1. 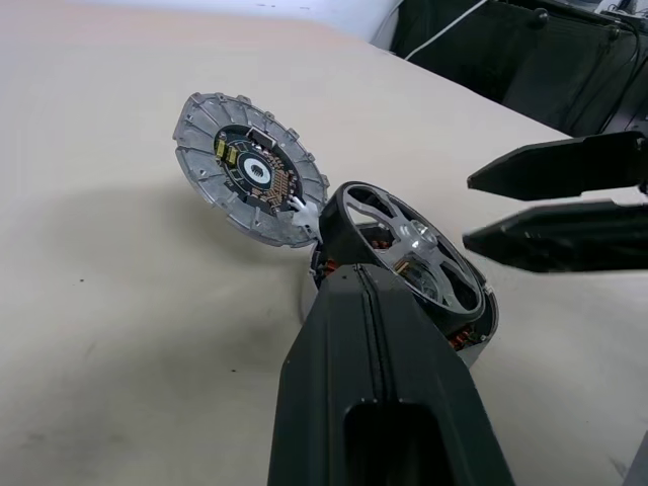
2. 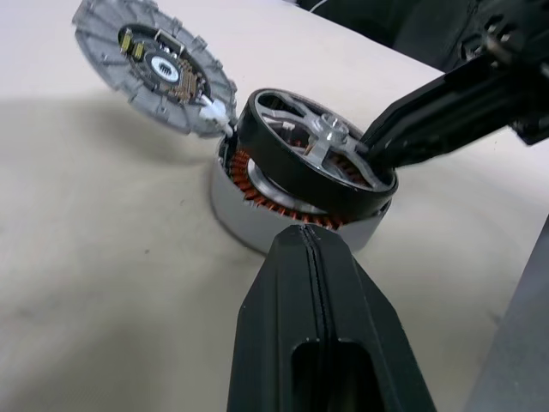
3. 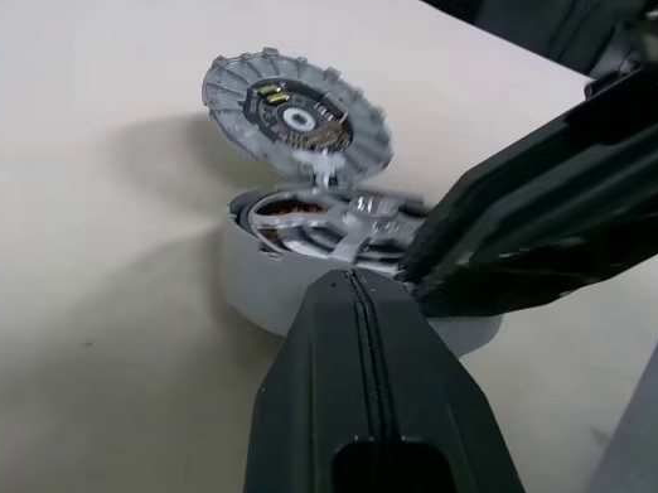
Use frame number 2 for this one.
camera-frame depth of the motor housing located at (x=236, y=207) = 0.155 m.
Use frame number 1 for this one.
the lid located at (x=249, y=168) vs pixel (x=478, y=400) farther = The lid located at (x=249, y=168).
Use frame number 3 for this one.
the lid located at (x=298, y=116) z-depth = 0.221 m.
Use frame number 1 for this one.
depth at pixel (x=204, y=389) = 0.153 m.
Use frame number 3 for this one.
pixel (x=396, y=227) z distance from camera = 0.170 m.
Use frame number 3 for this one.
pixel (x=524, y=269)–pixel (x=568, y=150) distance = 0.031 m.
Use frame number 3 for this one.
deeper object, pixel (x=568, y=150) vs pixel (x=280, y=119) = Pixel (x=280, y=119).
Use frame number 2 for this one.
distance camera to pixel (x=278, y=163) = 0.141 m.
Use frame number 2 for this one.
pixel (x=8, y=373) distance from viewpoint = 0.098 m.
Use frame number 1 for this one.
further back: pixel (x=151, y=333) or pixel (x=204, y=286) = Pixel (x=204, y=286).
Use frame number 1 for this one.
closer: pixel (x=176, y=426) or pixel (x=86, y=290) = Pixel (x=176, y=426).
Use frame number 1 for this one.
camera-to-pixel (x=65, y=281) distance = 0.177 m.
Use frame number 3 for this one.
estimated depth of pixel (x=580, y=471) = 0.155 m.
